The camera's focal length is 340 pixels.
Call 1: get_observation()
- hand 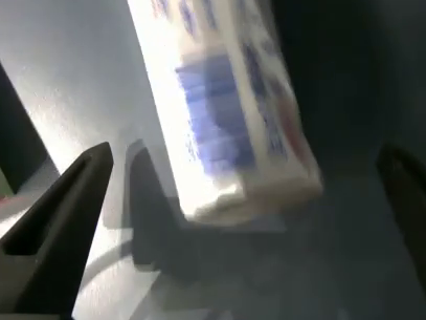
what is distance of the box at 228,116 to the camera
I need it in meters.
Roughly 0.101 meters.
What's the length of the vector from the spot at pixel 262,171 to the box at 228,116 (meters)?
It's about 0.019 meters.
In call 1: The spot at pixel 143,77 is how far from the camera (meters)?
Looks like 0.154 meters.
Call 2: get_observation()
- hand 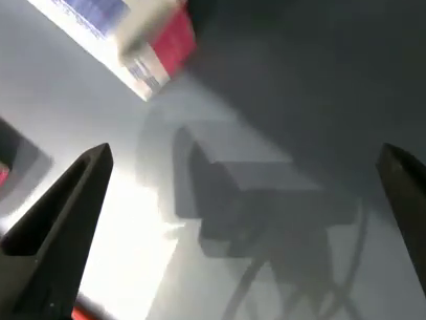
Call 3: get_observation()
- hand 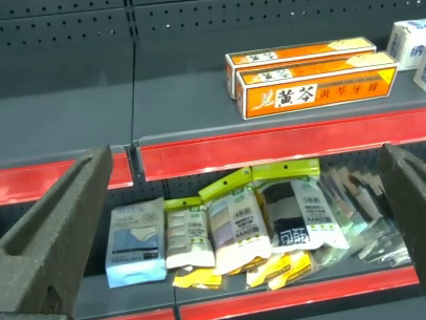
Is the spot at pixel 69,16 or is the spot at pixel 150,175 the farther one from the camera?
My answer is the spot at pixel 69,16.
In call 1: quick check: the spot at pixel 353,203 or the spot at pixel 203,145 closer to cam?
The spot at pixel 203,145 is nearer.
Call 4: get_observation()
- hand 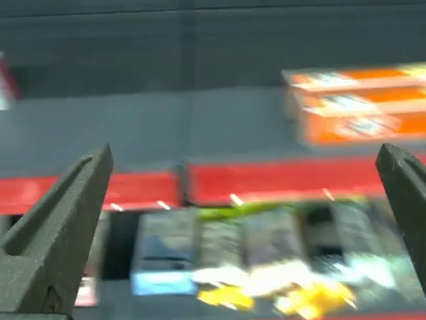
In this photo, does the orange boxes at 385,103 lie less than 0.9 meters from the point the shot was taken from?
Yes
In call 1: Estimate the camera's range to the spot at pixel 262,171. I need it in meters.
It's roughly 0.101 meters from the lens.
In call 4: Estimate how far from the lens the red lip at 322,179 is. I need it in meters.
Depth: 0.385 meters.
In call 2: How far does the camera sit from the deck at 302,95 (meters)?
0.199 meters from the camera.
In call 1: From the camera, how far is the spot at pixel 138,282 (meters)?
Roughly 0.157 meters.
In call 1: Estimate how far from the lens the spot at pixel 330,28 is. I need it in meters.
That's 0.168 meters.
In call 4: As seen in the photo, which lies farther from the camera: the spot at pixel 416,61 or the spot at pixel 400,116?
Probably the spot at pixel 416,61.
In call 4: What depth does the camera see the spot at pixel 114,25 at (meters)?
Approximately 0.555 meters.
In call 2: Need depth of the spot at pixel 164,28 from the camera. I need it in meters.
Looks like 0.155 meters.
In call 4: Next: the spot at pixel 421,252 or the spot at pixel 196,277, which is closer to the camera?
That's the spot at pixel 421,252.
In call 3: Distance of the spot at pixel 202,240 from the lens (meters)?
Estimated at 0.787 meters.
